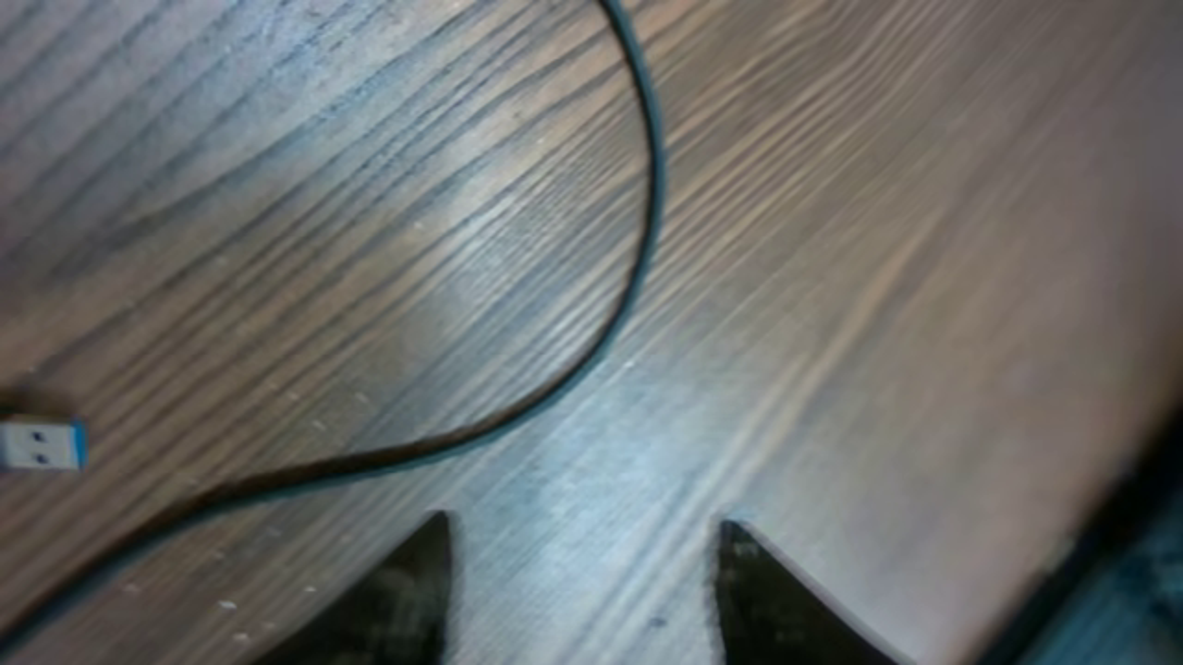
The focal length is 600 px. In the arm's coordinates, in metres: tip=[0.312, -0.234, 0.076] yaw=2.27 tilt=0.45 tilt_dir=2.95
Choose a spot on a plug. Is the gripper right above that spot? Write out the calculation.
Plug: at (43, 444)
Going straight down, the gripper lands at: (486, 398)
Gap right in the picture ≈ -0.104 m
Gap up in the picture ≈ 0.000 m
Picture right, in the arm's axes = (cos(yaw), sin(yaw)) = (cos(2.27), sin(2.27)) = (-0.644, 0.765)
Picture up, in the arm's axes = (-sin(yaw), cos(yaw)) = (-0.765, -0.644)
Move = gap right * picture right + gap up * picture up = -0.104 * (-0.644, 0.765) + 0.000 * (-0.765, -0.644) = (0.067, -0.080) m
Goal = tip + move = (0.312, -0.234) + (0.067, -0.080) = (0.379, -0.314) m
Distance to move = sqrt(0.067^2 + (-0.080)^2) = 0.104 m
Lined up (within 0.02 m)? 0.104 >= 0.02, so no
